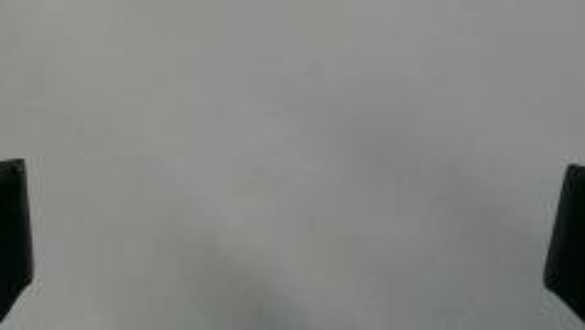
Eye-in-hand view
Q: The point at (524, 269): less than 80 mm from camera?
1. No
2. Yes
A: 1
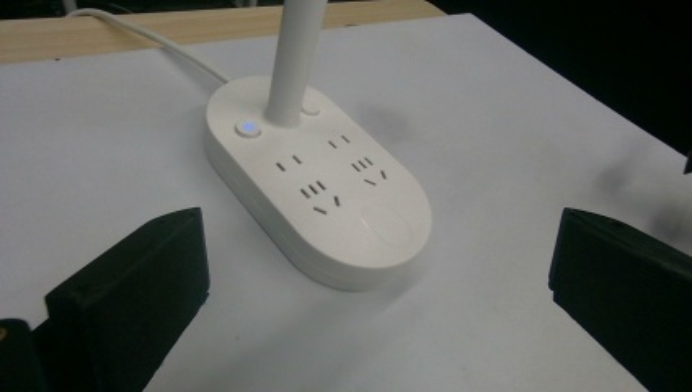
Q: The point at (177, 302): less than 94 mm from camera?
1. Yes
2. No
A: 1
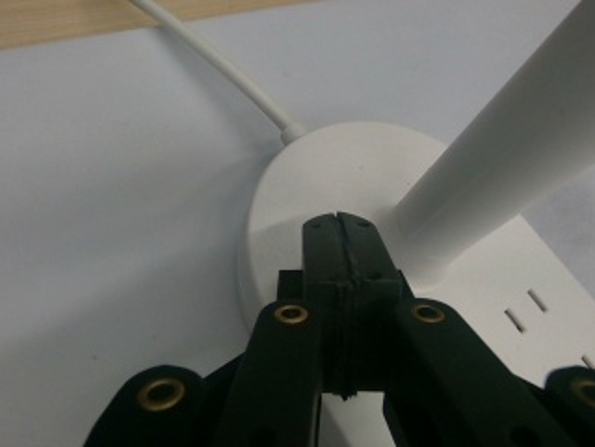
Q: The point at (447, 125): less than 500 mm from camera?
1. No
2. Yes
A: 2
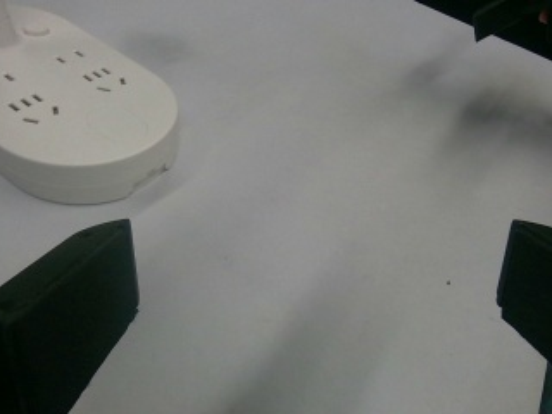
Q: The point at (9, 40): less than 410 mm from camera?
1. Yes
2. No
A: 1
